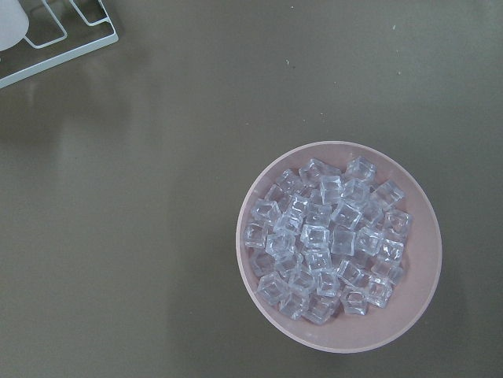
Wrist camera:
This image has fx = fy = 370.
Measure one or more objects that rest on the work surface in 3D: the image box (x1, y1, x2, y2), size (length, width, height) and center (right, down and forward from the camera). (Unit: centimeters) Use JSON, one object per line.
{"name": "pink bowl", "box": [236, 141, 442, 353], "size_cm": [19.8, 19.6, 9.5], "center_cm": [8.3, 5.9, 39.5]}

